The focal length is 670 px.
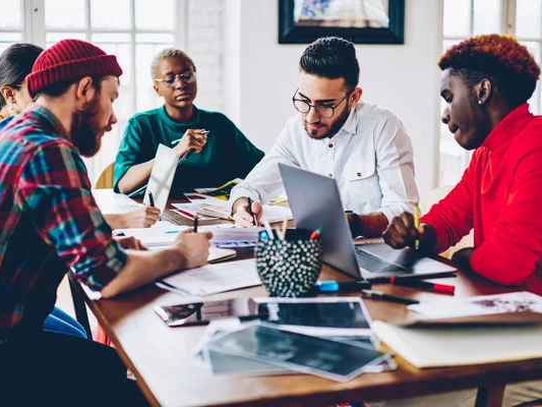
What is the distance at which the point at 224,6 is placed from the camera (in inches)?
171

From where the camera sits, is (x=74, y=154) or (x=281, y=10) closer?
(x=74, y=154)

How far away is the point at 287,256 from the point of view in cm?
120

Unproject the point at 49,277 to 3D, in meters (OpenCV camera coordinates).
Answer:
(-0.45, 0.15, 1.37)

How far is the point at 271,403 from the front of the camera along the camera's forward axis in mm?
834

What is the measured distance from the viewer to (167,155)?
2.27m

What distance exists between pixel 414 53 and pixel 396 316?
3.50m

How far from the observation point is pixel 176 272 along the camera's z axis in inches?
55.5

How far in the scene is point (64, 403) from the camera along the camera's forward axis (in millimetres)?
1302

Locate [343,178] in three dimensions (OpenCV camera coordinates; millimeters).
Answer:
(253, -87, 2348)

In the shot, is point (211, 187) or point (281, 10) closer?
point (211, 187)

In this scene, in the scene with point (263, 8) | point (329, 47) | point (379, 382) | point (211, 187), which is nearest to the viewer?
point (379, 382)

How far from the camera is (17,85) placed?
231 centimetres

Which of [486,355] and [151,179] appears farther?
[151,179]

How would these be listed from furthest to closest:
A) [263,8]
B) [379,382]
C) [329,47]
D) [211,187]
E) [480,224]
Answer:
1. [263,8]
2. [211,187]
3. [329,47]
4. [480,224]
5. [379,382]

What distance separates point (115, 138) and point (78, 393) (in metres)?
3.21

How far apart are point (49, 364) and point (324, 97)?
47.5 inches

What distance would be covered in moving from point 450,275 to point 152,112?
208cm

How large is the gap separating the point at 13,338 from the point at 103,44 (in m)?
3.32

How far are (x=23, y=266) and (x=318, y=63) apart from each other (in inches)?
47.1

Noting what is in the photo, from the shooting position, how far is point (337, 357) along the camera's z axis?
0.93 meters

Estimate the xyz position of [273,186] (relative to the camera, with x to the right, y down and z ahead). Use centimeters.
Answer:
(1, -6, 244)

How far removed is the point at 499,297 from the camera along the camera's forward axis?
1.20m
